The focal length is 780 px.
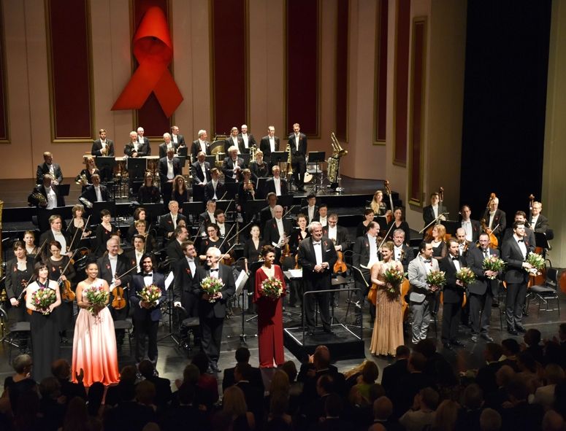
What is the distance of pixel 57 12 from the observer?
19.7 m

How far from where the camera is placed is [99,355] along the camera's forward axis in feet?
30.9

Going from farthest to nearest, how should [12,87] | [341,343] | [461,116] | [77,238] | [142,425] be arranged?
[12,87]
[461,116]
[77,238]
[341,343]
[142,425]

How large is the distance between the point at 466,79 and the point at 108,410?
11613 millimetres

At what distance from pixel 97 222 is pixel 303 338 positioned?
5.13 m

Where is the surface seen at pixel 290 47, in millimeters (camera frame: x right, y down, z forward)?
(200, -4623, 21344)

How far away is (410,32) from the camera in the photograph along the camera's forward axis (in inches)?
643

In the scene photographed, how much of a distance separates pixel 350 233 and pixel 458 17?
15.9 ft

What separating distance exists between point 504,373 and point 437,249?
512 centimetres

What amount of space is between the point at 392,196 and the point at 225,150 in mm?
3961

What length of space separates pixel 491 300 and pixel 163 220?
226 inches

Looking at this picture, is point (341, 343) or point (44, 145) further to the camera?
point (44, 145)

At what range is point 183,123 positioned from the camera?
21.0 metres

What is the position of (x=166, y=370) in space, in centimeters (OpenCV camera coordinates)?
(-151, 200, 1004)

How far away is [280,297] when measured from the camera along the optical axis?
9.88 m

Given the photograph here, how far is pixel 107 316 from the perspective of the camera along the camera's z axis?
9.42m

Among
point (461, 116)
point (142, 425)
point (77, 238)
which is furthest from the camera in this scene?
point (461, 116)

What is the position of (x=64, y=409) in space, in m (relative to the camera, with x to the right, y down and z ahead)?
(-1.81, 1.61, 6.45)

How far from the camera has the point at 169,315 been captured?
12008 millimetres

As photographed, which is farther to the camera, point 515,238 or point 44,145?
point 44,145

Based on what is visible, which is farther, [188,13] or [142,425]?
[188,13]

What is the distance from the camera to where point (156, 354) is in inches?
400

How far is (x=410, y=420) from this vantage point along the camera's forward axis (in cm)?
632
